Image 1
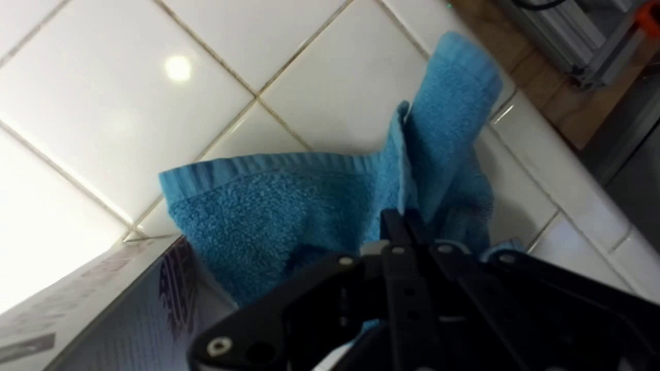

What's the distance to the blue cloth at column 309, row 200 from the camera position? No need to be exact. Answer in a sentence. It's roughly 216 mm from the lens.
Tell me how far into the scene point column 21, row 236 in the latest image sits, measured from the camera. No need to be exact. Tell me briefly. Roughly 222 mm.
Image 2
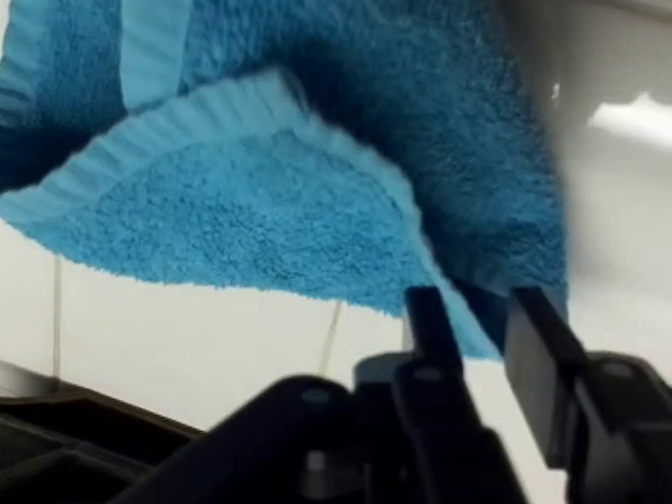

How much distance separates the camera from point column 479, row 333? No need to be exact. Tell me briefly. 227 mm or so.
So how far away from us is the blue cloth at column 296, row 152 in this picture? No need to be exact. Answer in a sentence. I'd estimate 188 mm.
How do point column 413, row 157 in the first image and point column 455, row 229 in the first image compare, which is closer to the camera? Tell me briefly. point column 413, row 157 in the first image
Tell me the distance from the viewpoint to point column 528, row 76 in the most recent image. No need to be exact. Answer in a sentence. I'd estimate 218 mm.
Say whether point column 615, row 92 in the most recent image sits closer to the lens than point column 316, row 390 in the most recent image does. no
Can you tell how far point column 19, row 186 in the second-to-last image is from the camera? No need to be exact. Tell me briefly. 219 mm, roughly.
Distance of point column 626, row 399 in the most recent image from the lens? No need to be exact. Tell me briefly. Roughly 121 mm from the viewpoint.
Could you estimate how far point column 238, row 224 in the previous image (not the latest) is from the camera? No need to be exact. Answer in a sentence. The depth is 206 mm.
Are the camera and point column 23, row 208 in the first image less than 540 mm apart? yes
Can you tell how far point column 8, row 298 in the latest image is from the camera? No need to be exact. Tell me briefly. About 331 mm.
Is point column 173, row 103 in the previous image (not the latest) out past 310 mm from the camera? no
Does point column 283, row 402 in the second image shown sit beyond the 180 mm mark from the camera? no
